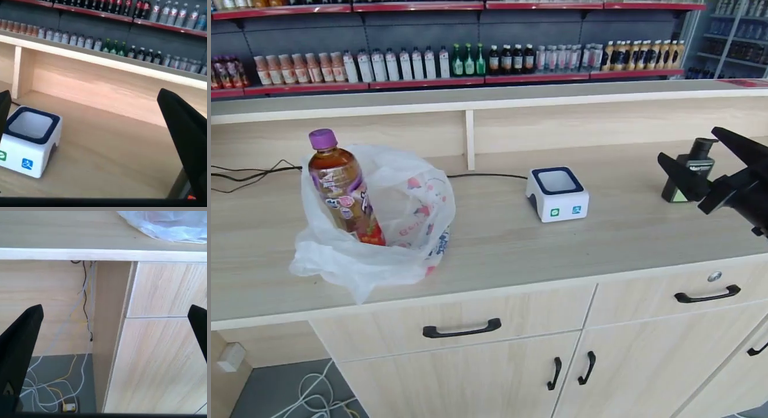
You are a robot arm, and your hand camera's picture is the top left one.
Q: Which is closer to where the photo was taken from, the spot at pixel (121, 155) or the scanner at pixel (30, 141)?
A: The scanner at pixel (30, 141)
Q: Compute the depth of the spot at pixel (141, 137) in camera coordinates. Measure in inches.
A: About 21.2 in
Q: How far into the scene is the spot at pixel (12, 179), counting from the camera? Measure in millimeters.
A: About 285 mm
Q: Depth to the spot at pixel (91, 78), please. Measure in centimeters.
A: About 60.8 cm
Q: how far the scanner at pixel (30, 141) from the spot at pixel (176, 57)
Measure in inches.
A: About 77.0 in
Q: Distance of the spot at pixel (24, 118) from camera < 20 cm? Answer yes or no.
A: No
